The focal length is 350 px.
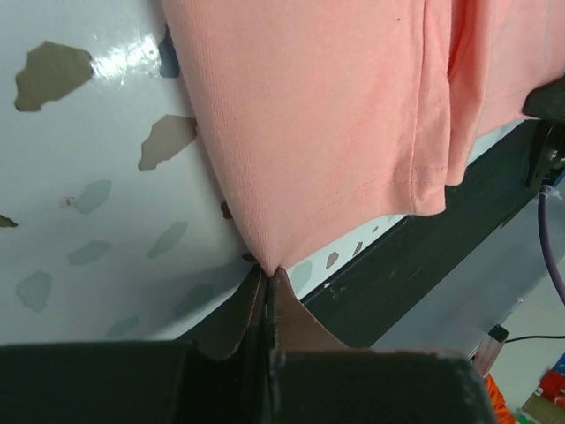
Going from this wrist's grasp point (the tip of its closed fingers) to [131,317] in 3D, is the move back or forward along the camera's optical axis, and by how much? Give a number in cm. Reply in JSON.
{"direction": "back", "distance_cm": 2.6}

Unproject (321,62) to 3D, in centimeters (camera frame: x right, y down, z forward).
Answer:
(1.1, -5.1, 11.5)

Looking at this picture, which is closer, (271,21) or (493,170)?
(271,21)

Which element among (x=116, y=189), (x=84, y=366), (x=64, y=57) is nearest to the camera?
(x=84, y=366)

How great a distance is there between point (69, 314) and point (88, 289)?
1.0 centimetres

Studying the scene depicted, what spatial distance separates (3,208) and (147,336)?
7.0 cm

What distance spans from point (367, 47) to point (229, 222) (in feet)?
0.27

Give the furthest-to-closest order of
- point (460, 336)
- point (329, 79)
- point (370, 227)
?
point (460, 336)
point (370, 227)
point (329, 79)

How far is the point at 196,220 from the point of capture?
119mm

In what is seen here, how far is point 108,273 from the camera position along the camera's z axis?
108 mm

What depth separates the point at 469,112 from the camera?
0.17 m

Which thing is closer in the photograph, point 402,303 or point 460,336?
point 402,303

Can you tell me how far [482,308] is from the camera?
0.50 metres

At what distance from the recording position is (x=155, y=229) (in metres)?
0.11

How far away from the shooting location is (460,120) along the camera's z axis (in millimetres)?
170

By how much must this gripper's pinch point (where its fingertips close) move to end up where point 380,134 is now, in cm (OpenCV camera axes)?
(4.9, -6.0, 0.3)

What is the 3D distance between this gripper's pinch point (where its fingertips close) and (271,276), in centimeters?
2.1

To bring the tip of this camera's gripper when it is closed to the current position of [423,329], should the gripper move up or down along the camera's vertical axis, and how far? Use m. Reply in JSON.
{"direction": "down", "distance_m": 0.094}

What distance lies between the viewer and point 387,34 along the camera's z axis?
12.7 centimetres

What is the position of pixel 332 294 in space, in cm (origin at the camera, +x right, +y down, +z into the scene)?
(2.6, 4.7, 20.1)

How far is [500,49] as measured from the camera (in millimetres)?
174

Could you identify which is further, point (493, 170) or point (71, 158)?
point (493, 170)

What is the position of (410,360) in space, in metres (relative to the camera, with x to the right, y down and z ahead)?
(0.012, 0.014, 0.033)

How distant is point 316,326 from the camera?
0.08m

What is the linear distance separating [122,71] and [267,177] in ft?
0.18

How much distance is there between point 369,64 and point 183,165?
79mm
